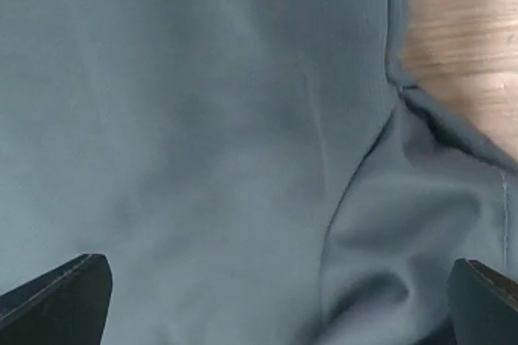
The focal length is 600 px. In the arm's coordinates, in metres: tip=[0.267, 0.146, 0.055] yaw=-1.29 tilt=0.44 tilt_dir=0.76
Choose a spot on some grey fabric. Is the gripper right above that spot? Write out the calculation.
Grey fabric: at (117, 46)
Where the gripper would land: (309, 186)
Offset right in the picture ≈ -0.060 m
Offset up in the picture ≈ 0.042 m
Picture right, in the arm's axes = (cos(yaw), sin(yaw)) = (cos(-1.29), sin(-1.29)) = (0.277, -0.961)
Picture up, in the arm's axes = (-sin(yaw), cos(yaw)) = (0.961, 0.277)
Move = offset right × picture right + offset up × picture up = -0.060 × (0.277, -0.961) + 0.042 × (0.961, 0.277) = (0.024, 0.069) m
Target = tip + move = (0.267, 0.146) + (0.024, 0.069) = (0.291, 0.215) m
Length of the move = √(0.024² + 0.069²) = 0.073 m
Lined up (within 0.02 m)? 0.073 ≥ 0.02, so no
